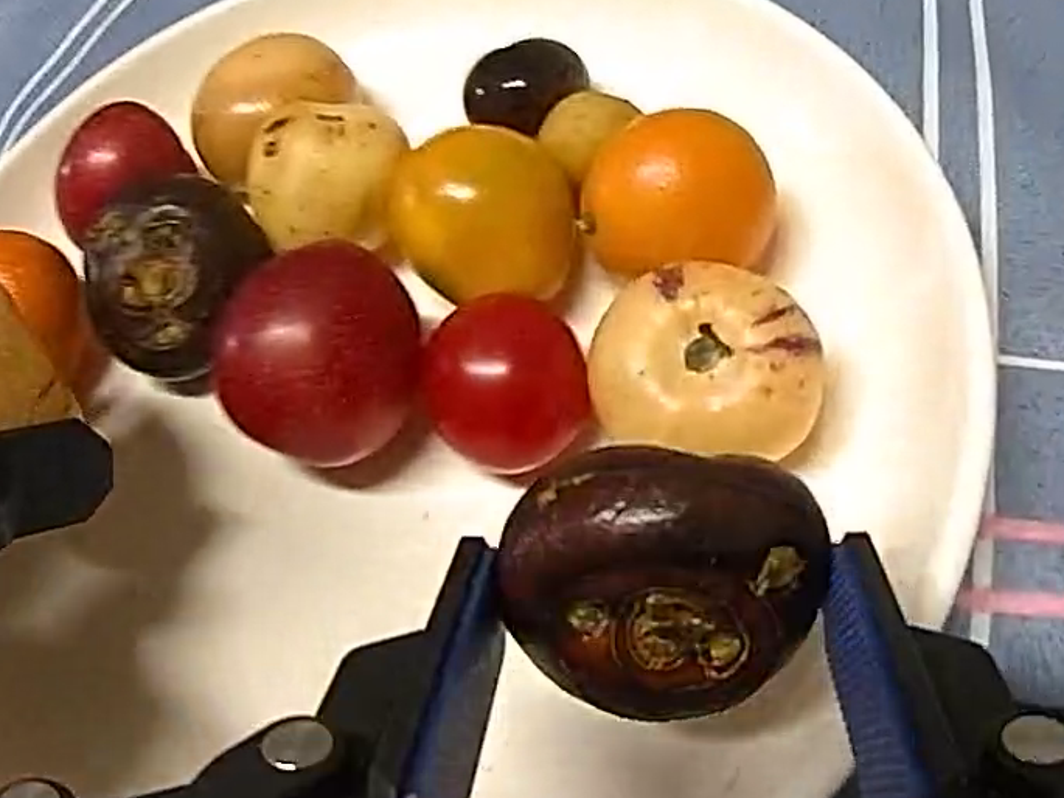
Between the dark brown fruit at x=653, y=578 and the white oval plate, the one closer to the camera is the dark brown fruit.
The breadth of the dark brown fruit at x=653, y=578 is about 39 mm.
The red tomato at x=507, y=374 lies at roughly 166 mm from the camera.
